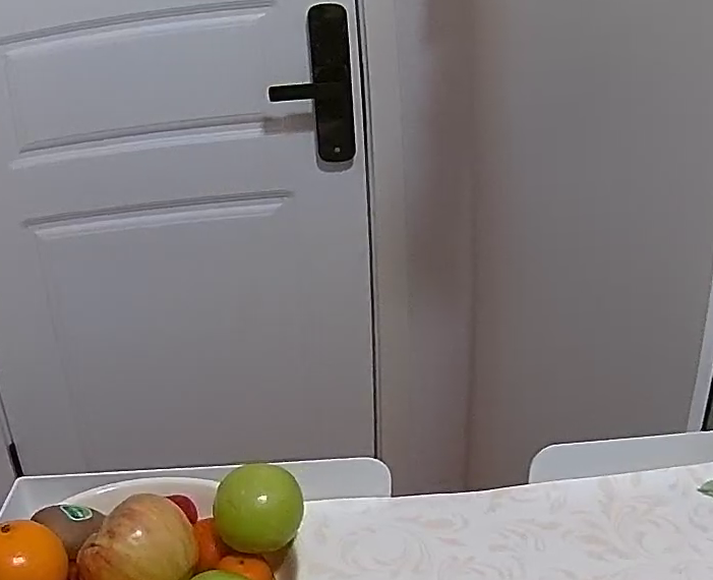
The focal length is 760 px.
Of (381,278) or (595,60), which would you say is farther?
(381,278)

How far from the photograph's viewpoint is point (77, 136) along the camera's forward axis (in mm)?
1253

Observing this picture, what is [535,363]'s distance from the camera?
3.571 feet

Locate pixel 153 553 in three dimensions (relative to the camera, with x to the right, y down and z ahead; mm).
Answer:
(-111, 143, 388)

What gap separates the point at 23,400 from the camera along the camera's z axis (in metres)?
1.41

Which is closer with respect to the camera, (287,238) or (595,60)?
(595,60)

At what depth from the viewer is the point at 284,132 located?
1.29m

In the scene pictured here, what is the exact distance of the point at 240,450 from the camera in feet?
4.91

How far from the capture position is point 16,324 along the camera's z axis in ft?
4.44

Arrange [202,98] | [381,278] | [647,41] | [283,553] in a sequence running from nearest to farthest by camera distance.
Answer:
[283,553] < [647,41] < [202,98] < [381,278]

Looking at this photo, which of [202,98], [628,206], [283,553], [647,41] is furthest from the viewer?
[202,98]

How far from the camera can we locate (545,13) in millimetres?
897

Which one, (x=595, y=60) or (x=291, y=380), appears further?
(x=291, y=380)

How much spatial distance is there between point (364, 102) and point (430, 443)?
27.47 inches

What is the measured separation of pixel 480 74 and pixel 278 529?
991 millimetres

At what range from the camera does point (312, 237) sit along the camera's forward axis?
1359 millimetres

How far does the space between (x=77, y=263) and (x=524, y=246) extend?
0.78 m

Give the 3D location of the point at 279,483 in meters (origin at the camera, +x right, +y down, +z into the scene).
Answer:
(-0.045, 0.113, 0.433)

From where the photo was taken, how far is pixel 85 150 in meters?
1.26

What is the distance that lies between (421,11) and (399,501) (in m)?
0.95

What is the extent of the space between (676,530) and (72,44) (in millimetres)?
1163

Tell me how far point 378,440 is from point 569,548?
1057 millimetres

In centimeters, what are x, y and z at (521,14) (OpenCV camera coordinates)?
(22.8, -38.1, 97.9)
